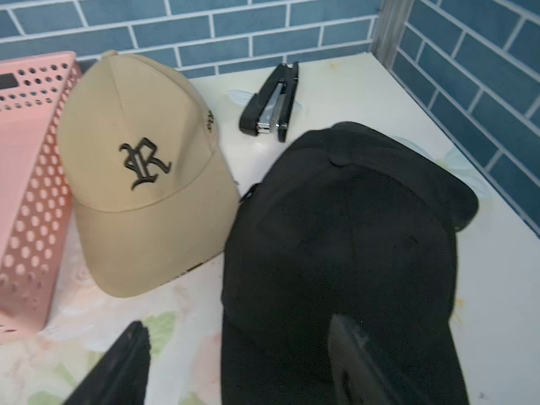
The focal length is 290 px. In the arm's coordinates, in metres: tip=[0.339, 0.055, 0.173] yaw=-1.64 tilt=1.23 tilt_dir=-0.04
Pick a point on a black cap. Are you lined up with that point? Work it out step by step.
Black cap: at (343, 231)
Where the gripper would land if lowered straight down: (249, 400)
Offset right in the picture ≈ 0.067 m
Offset up in the picture ≈ 0.075 m
Picture right, in the arm's axes = (cos(yaw), sin(yaw)) = (cos(-1.64), sin(-1.64)) = (-0.069, -0.998)
Picture up, in the arm's axes = (-sin(yaw), cos(yaw)) = (0.998, -0.069)
Move = offset right × picture right + offset up × picture up = 0.067 × (-0.069, -0.998) + 0.075 × (0.998, -0.069) = (0.070, -0.072) m
Target = tip + move = (0.339, 0.055) + (0.070, -0.072) = (0.409, -0.017) m
Length of the move = √(0.070² + (-0.072)²) = 0.100 m
Lined up (within 0.02 m)? 0.100 ≥ 0.02, so no
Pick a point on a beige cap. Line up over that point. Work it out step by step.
Beige cap: at (141, 164)
Where the gripper would land if lowered straight down: (249, 400)
Offset right in the picture ≈ -0.100 m
Offset up in the picture ≈ 0.167 m
Picture right, in the arm's axes = (cos(yaw), sin(yaw)) = (cos(-1.64), sin(-1.64)) = (-0.069, -0.998)
Picture up, in the arm's axes = (-sin(yaw), cos(yaw)) = (0.998, -0.069)
Move = offset right × picture right + offset up × picture up = -0.100 × (-0.069, -0.998) + 0.167 × (0.998, -0.069) = (0.174, 0.088) m
Target = tip + move = (0.339, 0.055) + (0.174, 0.088) = (0.513, 0.143) m
Length of the move = √(0.174² + 0.088²) = 0.195 m
Lined up to begin with (within 0.02 m)? 0.195 ≥ 0.02, so no
